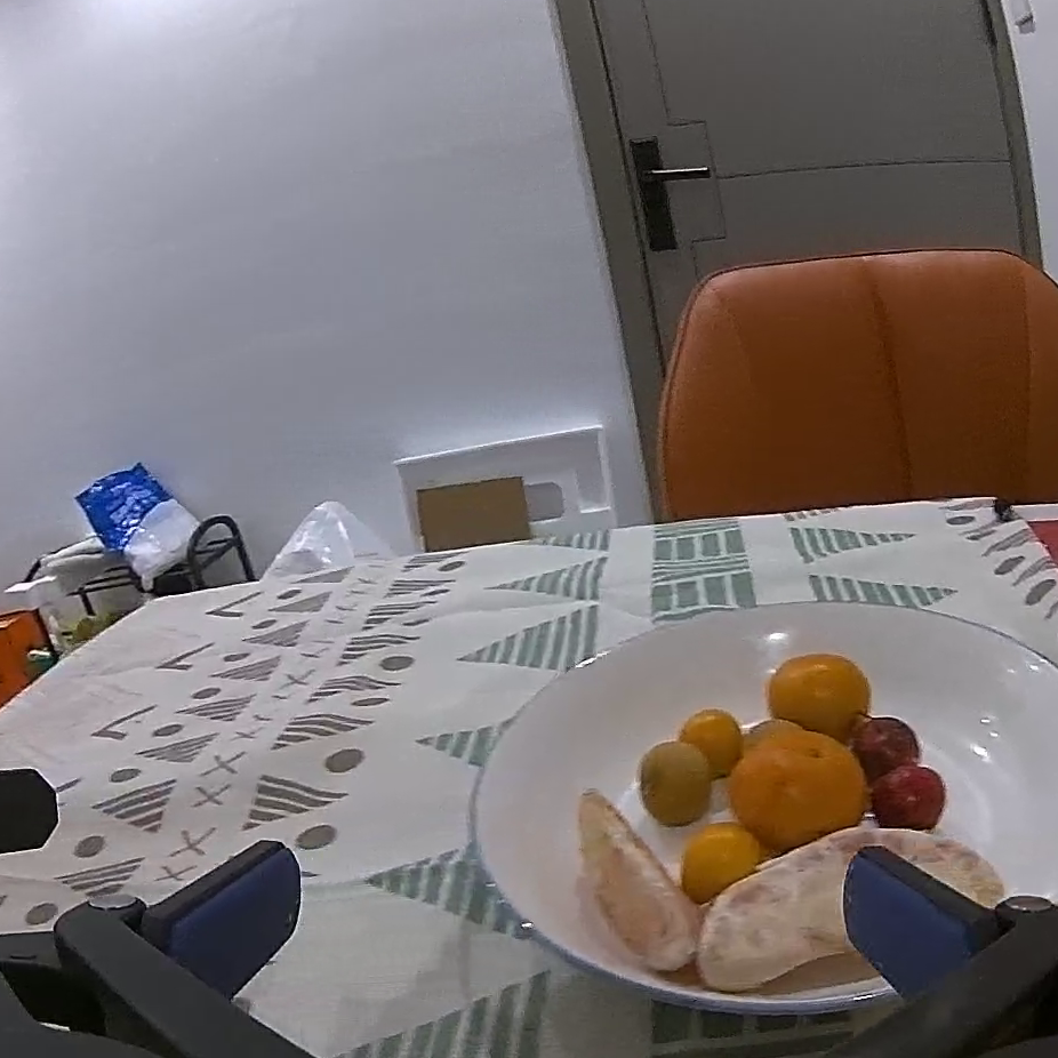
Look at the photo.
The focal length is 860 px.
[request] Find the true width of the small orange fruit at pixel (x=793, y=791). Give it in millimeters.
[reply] 41 mm
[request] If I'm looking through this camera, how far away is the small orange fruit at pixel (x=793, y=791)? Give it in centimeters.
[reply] 24.9 cm
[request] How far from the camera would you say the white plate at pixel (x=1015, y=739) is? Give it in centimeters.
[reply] 26.5 cm
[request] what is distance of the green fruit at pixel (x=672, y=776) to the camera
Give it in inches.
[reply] 11.2 in
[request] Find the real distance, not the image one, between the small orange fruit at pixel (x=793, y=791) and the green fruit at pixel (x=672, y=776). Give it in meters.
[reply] 0.048 m
